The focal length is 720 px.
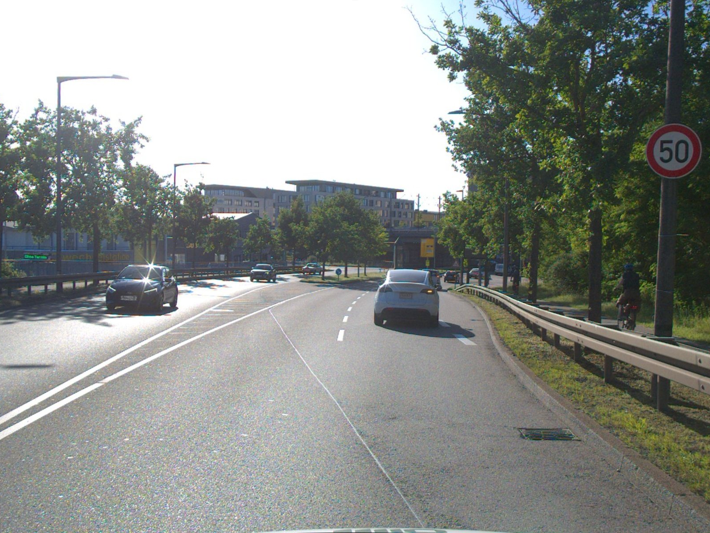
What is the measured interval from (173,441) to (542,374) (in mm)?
5826

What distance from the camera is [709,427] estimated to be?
681 centimetres

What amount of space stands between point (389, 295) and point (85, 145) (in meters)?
21.4

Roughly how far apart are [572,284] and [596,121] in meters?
35.8

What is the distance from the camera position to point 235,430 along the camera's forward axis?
7043 mm

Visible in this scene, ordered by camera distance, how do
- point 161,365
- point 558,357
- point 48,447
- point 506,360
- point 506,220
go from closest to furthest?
1. point 48,447
2. point 161,365
3. point 558,357
4. point 506,360
5. point 506,220

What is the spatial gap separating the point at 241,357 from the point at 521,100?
6451 mm

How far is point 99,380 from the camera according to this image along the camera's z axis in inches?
379

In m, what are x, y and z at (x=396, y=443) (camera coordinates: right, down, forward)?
(0.38, 1.53, 6.52)

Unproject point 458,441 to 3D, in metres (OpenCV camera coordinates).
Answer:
(0.97, 1.56, 6.71)

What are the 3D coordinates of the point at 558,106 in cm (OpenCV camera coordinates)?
(371, -277, 1302)

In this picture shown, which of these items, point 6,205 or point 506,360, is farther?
point 6,205

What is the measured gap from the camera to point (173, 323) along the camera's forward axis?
64.5 ft

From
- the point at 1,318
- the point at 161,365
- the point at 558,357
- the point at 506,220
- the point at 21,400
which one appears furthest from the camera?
the point at 506,220

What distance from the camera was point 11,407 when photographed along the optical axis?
775cm

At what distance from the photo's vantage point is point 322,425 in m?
7.29

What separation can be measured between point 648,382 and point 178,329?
38.3 ft

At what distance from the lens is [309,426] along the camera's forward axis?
7.25 metres

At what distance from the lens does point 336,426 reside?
23.8 ft

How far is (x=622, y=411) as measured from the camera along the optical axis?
754 cm

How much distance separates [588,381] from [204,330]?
34.7 feet

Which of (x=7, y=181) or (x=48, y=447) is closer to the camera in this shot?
(x=48, y=447)

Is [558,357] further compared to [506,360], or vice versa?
[506,360]
